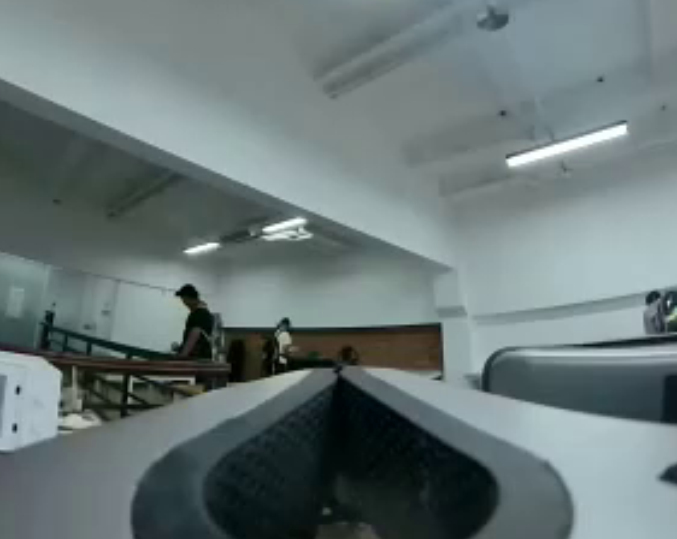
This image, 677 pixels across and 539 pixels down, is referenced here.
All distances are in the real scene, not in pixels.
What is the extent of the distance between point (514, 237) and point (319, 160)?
117.94 inches

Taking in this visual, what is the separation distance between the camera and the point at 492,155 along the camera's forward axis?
4.029 meters

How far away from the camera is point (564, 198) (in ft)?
13.808

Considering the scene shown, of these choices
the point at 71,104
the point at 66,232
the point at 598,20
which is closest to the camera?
the point at 71,104

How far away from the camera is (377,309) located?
5523 mm

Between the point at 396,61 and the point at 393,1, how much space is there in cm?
49.3

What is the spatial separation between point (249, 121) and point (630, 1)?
321.5 centimetres

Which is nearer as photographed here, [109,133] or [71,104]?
[71,104]

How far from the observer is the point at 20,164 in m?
4.129

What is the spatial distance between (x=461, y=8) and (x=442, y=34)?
10.23 inches

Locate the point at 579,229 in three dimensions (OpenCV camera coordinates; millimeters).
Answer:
(3002, -387, 4092)

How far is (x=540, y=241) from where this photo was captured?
4355mm

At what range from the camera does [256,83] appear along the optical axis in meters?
2.482

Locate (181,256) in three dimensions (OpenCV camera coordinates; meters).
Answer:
(-2.774, -0.168, 6.201)

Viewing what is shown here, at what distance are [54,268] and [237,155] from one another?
435.4 cm

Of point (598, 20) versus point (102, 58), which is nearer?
point (102, 58)

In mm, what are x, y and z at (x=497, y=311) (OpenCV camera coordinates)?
(2048, 593, 4611)

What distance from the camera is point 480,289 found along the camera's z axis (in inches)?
187.58

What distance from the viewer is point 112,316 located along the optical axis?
530.6 cm

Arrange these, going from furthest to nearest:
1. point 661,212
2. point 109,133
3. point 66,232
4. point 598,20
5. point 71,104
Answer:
point 66,232 > point 661,212 > point 598,20 > point 109,133 > point 71,104

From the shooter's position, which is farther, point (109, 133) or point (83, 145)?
point (83, 145)

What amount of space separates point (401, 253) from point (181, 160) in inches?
105.15

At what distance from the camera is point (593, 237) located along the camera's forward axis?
13.080ft
